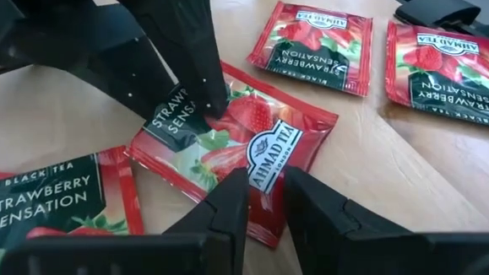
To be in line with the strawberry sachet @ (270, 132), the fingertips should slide 0.3 centimetres right.
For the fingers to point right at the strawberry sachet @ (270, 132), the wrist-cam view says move up.
